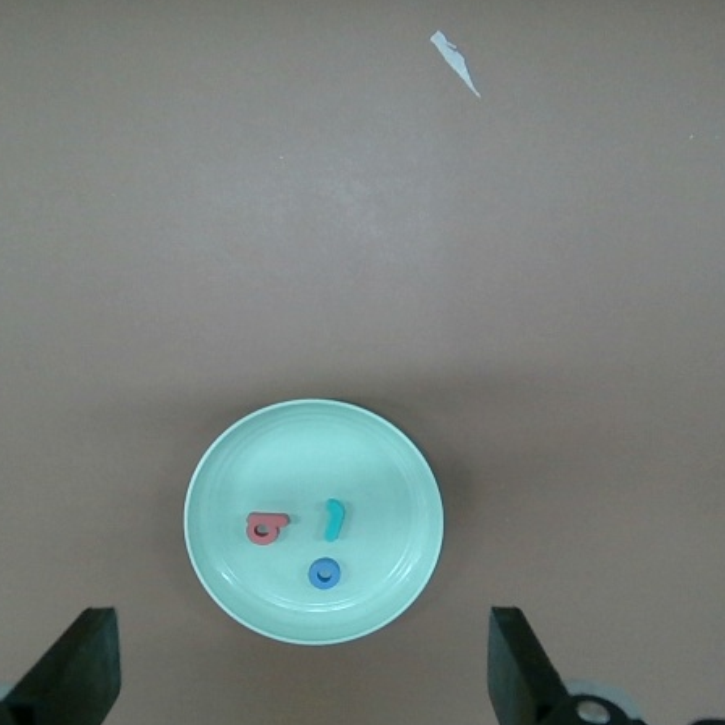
Side offset from my fingertips to the pale mint-green plate located at (x=301, y=453)? 2.4 centimeters to the left
Tell me how much farther the gripper must advance to line up with the pale mint-green plate located at (x=301, y=453). 32.5 centimeters
